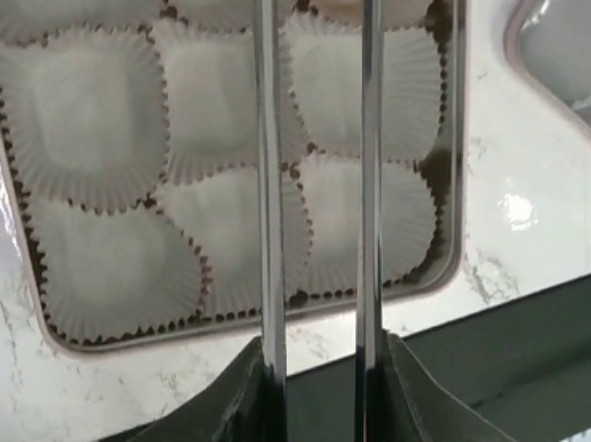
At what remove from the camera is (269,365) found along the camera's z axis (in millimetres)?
118

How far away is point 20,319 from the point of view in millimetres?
290

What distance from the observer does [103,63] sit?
267 mm

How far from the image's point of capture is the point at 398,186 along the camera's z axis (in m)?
0.295

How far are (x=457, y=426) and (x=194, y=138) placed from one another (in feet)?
0.716

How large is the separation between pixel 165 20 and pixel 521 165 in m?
0.206

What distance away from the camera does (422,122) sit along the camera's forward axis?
0.291 metres

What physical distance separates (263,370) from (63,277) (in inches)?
6.99

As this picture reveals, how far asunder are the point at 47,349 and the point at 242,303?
9.7 centimetres

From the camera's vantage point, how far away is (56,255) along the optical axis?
0.259 metres

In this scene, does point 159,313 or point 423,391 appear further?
point 159,313

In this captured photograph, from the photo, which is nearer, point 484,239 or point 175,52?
point 175,52

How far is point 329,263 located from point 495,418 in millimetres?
170

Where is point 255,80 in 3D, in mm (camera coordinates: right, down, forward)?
(-18, -63, 290)

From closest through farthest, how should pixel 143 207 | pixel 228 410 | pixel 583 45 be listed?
1. pixel 228 410
2. pixel 143 207
3. pixel 583 45

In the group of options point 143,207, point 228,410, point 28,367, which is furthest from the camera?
point 28,367

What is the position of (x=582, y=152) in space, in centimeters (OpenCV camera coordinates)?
(16.5, -3.9, 35.5)

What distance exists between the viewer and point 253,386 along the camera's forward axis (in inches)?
4.10

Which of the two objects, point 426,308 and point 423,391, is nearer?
point 423,391

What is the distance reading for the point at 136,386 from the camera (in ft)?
1.032

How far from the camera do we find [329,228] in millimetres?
309

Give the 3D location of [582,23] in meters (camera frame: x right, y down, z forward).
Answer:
(0.152, -0.105, 0.331)

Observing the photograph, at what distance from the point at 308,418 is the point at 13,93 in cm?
21.9
